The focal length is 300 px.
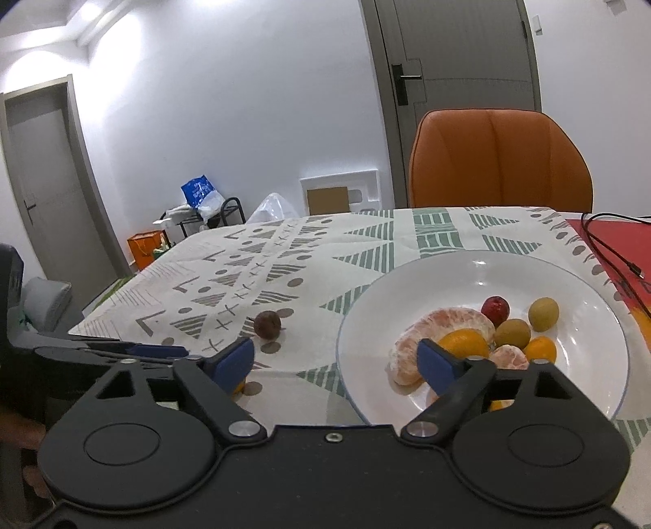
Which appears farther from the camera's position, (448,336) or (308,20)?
(308,20)

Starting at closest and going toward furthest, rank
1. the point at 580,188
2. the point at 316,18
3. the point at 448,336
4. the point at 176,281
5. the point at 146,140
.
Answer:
1. the point at 448,336
2. the point at 176,281
3. the point at 580,188
4. the point at 316,18
5. the point at 146,140

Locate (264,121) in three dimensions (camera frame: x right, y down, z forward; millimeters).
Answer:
(-417, -882, 1636)

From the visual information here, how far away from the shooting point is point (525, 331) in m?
0.18

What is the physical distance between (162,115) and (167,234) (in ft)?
2.94

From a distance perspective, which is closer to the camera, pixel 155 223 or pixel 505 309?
pixel 505 309

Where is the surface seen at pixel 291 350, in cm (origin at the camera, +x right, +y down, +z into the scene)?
(-3.6, 7.0, 25.0)

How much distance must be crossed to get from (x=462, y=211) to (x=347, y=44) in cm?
141.3

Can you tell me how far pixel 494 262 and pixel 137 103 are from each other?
254.5 cm

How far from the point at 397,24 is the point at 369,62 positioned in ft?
0.93

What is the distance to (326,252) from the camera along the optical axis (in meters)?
0.39

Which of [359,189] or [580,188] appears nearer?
[580,188]

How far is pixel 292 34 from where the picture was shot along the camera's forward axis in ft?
4.33

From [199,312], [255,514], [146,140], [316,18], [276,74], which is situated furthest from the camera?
[146,140]

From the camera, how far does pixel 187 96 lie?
64.15 inches

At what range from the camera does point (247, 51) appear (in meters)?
1.41

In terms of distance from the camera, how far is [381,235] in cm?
40.7

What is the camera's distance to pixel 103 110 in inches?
70.14

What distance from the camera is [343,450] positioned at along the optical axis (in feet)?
0.17

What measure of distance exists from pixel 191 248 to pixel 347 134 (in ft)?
4.32

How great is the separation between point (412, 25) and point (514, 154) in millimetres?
1130

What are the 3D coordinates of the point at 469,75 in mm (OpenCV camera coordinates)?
(705, -1007, 1232)

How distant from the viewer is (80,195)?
1970mm
